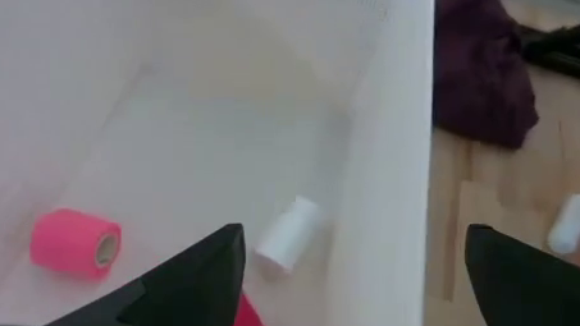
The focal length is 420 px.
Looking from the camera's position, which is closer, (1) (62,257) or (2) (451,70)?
(1) (62,257)

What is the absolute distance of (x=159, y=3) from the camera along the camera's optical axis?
46.1 cm

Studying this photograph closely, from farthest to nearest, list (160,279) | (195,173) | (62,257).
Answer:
(195,173), (62,257), (160,279)

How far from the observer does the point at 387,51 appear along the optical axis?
0.399m

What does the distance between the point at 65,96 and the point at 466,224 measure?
16.63 inches

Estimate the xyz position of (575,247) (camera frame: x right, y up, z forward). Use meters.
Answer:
(0.314, -0.093, 0.428)

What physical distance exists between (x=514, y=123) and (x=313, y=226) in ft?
0.972

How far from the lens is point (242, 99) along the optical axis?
0.521 meters

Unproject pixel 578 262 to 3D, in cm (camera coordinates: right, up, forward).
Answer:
(31.3, -10.9, 42.4)

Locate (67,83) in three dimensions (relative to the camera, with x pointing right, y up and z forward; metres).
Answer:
(-0.195, 0.070, 0.379)

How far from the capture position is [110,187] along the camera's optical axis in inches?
16.71

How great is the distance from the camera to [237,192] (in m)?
0.438

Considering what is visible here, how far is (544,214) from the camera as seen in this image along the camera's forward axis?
0.467 m

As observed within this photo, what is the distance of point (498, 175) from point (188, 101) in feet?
1.283

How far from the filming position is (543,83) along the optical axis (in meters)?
0.611

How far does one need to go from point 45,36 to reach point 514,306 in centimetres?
37.8

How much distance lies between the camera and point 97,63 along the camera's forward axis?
0.416 metres

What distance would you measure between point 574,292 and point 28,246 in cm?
40.6

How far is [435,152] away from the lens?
51.5 centimetres

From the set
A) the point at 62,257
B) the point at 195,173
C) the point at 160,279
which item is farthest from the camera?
the point at 195,173

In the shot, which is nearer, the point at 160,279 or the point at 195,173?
the point at 160,279

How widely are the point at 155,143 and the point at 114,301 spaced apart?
0.418 metres
